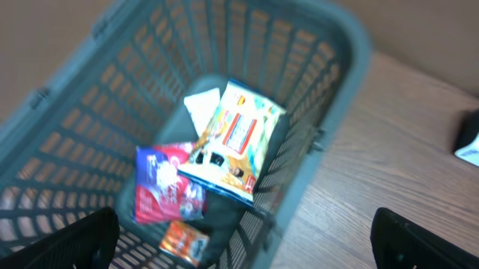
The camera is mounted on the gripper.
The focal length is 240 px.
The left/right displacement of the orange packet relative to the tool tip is 97 millimetres to the left.
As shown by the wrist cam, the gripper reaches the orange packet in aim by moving down.
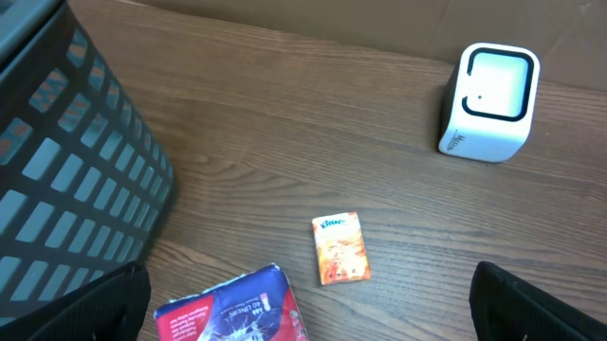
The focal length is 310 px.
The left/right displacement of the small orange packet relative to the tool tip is 44 millimetres to the right.
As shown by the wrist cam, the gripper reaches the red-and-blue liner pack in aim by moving down.
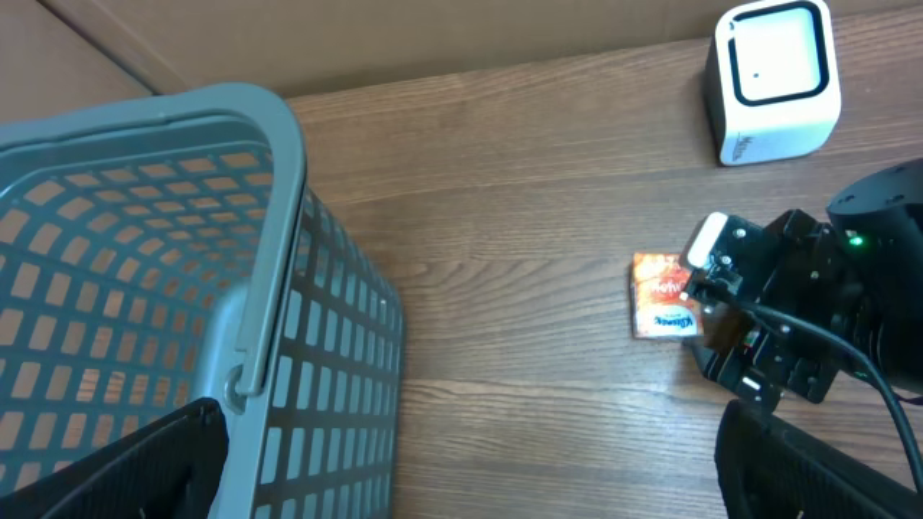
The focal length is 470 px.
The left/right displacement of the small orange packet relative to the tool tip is 176 millimetres to the right.
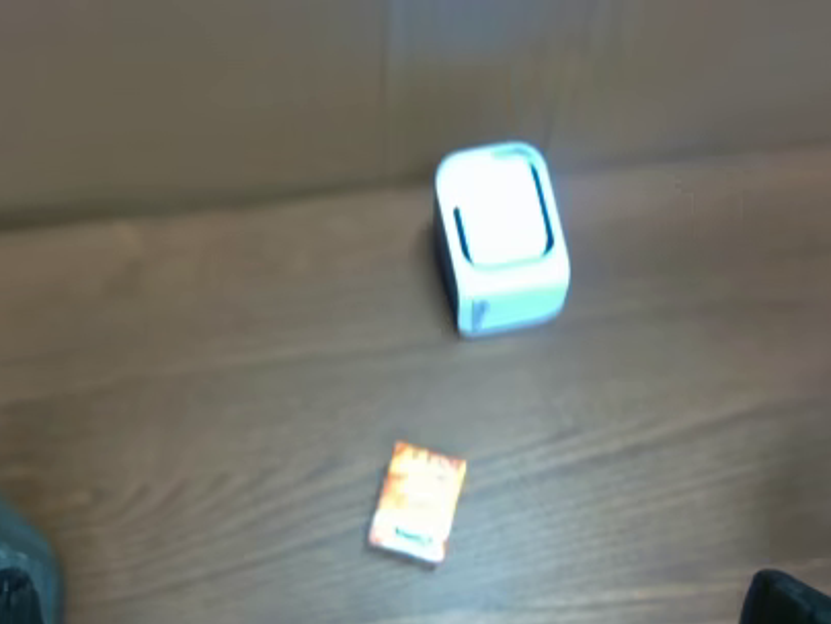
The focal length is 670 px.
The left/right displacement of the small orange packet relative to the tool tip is 36 millimetres to the right.
